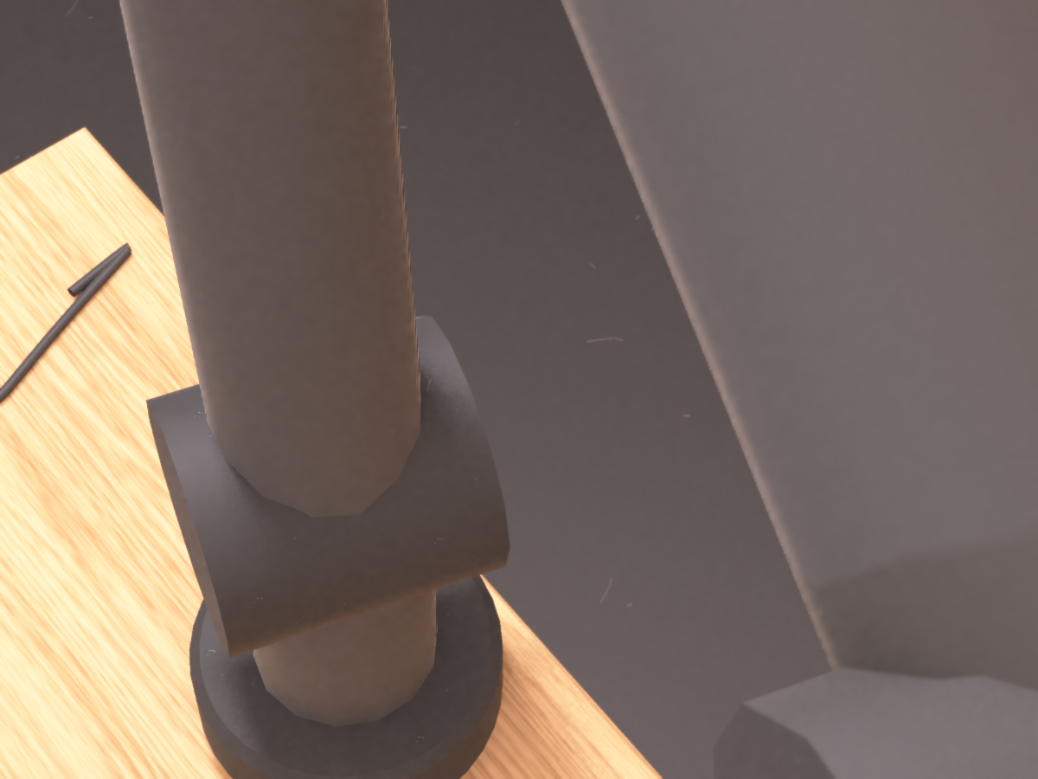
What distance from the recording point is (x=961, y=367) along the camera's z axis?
222 mm

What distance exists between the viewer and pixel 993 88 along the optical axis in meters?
0.22

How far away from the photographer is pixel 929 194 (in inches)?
8.77

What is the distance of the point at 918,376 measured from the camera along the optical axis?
0.22m

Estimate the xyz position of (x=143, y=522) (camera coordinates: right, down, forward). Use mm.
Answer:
(-142, 50, 911)

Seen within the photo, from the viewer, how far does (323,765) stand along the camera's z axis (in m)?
0.82

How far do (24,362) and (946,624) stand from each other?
0.76 meters

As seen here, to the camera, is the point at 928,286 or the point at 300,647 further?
the point at 300,647

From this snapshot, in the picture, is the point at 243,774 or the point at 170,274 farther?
the point at 170,274

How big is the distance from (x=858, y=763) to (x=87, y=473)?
732 mm

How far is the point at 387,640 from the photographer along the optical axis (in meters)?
0.79

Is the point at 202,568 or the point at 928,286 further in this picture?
the point at 202,568

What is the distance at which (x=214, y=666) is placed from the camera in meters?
0.84

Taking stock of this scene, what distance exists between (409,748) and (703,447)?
899 mm

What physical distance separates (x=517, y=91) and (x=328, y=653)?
3.766ft

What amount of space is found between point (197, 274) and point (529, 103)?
125.4 centimetres

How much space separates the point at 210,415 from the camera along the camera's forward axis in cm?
70.5

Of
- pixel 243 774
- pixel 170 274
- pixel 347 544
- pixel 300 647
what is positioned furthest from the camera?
pixel 170 274

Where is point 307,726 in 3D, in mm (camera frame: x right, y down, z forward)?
(-73, 116, 826)

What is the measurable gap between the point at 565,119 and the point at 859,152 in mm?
1652

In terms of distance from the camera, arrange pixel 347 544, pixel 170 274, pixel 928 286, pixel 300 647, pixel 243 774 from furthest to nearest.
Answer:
pixel 170 274 > pixel 243 774 > pixel 300 647 > pixel 347 544 > pixel 928 286

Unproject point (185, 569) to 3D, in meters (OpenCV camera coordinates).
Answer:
(-0.125, 0.067, 0.900)

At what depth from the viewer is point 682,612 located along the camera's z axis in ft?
5.34
